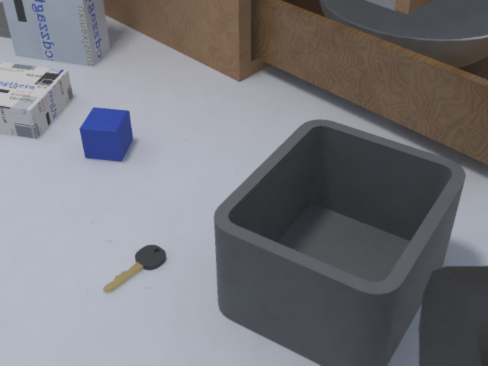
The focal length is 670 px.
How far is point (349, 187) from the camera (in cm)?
45.7
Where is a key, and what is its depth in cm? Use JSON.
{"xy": [142, 261], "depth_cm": 43.9}
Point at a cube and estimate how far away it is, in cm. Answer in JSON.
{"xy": [107, 134], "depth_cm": 51.5}
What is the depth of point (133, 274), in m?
0.434
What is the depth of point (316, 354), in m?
0.376
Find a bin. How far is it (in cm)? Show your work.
Pixel: (341, 225)
Edge pixels: (292, 351), (363, 131)
Apparent size = sqrt((363 - 292)^2 + (351 - 131)^2) = 231 px
Real size ≈ 14.7 cm
Distance from the camera = focal length * real size / apparent size = 670 * 14.7 / 231 = 42.6 cm
